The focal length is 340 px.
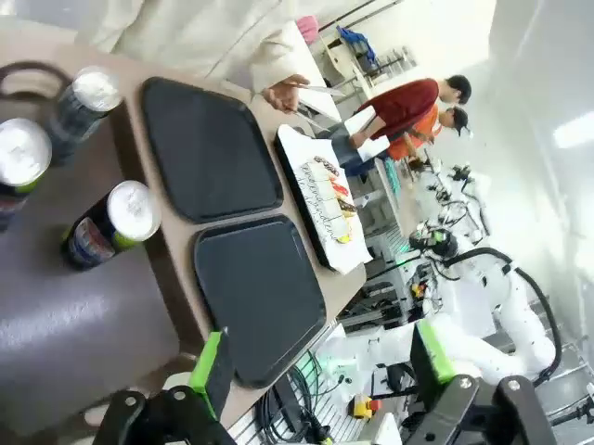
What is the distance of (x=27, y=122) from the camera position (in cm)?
18.6

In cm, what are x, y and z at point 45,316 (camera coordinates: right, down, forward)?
(-24.0, 8.6, 25.0)

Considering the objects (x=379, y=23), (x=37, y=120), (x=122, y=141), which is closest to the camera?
(x=37, y=120)

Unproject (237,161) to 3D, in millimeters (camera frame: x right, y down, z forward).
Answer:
(-117, -128, 642)

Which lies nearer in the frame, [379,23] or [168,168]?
[168,168]

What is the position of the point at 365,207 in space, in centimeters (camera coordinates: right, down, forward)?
(53.7, -15.7, 261.2)

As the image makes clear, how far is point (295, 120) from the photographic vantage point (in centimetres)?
102.3

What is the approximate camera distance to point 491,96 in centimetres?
379.3

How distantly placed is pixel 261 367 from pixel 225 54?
60.0 centimetres

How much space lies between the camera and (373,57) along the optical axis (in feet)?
14.102

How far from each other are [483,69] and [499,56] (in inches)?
12.54

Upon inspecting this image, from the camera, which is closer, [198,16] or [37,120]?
[37,120]

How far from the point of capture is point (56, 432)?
0.676 ft

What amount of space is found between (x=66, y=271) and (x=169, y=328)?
147 millimetres

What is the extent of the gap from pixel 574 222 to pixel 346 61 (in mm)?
3670

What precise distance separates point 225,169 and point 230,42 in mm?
264

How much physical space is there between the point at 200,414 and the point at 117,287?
0.989ft

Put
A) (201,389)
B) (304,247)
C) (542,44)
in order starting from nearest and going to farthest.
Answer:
1. (201,389)
2. (304,247)
3. (542,44)

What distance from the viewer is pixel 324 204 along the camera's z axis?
83.3cm

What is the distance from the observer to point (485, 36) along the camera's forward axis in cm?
347.6

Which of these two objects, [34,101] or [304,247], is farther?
[304,247]

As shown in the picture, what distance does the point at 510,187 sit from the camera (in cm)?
396.7

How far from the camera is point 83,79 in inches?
9.45
